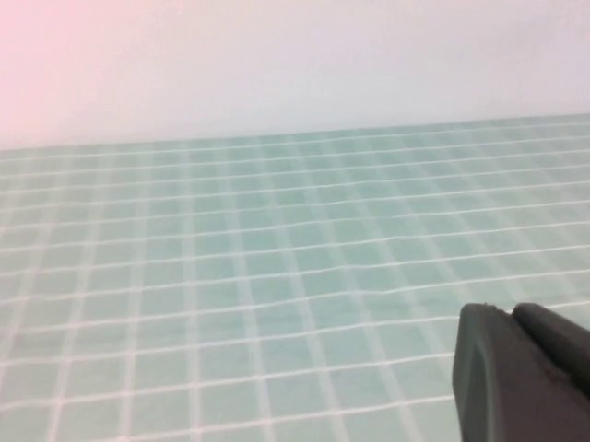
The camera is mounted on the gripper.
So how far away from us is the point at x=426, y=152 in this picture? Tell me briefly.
Estimated at 74.5 centimetres.
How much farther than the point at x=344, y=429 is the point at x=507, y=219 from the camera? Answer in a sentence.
It's 21.7 centimetres deeper.
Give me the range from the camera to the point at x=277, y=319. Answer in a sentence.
The depth is 48.7 centimetres.
